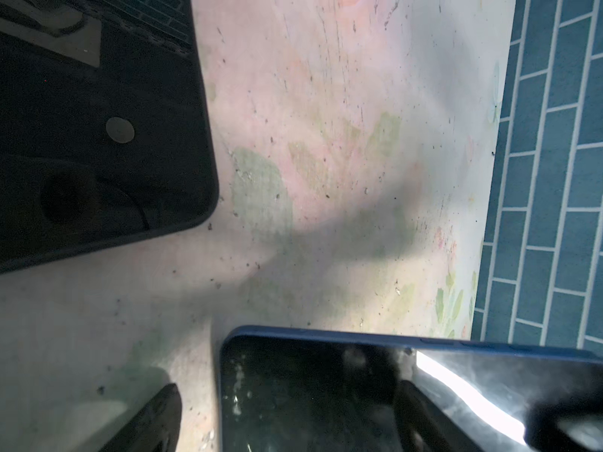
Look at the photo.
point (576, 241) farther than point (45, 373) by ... 37.6 cm
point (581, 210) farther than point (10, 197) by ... 38.5 cm
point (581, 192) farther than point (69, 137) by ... 37.8 cm
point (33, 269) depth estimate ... 6.3 cm
